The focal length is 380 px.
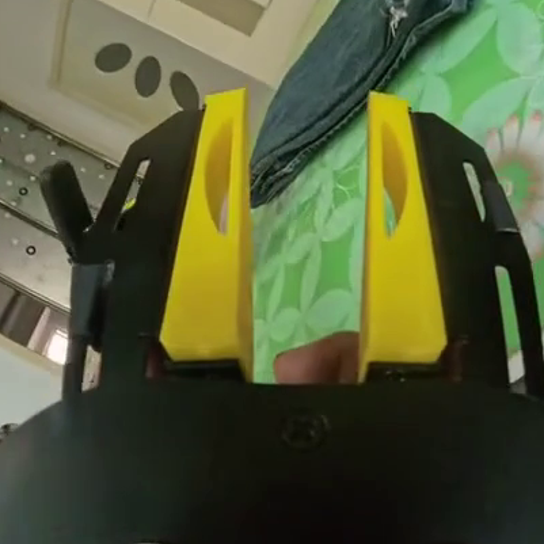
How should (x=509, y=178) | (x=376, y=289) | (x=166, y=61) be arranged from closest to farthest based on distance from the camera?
(x=376, y=289), (x=509, y=178), (x=166, y=61)

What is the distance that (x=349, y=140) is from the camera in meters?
0.34

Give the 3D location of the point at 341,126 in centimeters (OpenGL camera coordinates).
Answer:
(7.1, 14.6, -36.3)

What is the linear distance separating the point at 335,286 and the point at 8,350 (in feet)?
8.33

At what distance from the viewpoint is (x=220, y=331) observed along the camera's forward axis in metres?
0.07

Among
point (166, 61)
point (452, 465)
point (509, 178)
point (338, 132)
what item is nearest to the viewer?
point (452, 465)

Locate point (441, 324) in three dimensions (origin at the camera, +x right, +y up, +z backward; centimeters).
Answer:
(3.1, -1.1, -6.8)

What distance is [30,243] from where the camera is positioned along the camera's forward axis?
243.8cm

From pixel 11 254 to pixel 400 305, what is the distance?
2.92 m

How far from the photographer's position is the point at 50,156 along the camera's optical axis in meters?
2.66

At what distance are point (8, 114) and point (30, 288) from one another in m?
1.44

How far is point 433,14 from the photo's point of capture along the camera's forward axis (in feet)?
0.82

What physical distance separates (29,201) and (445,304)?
3.06 meters

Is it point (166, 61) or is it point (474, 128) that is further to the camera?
point (166, 61)

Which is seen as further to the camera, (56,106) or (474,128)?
(56,106)

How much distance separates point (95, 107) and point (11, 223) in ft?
3.86

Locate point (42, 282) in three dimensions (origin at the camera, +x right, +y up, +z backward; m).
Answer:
(-1.560, -0.167, -2.419)

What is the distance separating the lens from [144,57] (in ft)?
7.69

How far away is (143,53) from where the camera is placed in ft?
7.59

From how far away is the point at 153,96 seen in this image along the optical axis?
8.636 ft

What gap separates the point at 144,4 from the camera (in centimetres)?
139.2

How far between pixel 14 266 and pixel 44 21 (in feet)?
5.72

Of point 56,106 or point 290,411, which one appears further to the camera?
point 56,106
